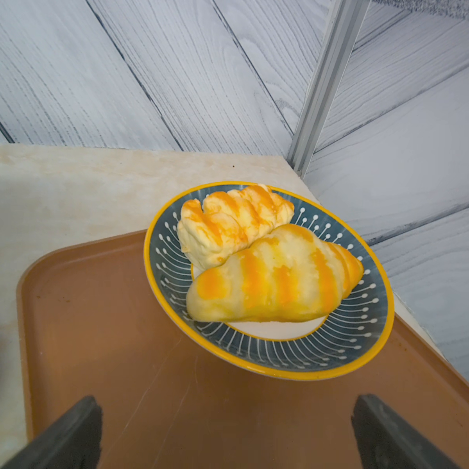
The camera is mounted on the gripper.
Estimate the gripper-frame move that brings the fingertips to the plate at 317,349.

Right by 6.0 centimetres, then down by 5.3 centimetres, then forward by 7.5 centimetres.

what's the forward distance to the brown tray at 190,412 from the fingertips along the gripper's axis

3.7 centimetres.

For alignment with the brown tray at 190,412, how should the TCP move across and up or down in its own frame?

Left by 2.5 centimetres, then down by 6.3 centimetres.

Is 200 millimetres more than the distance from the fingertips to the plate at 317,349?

Yes.

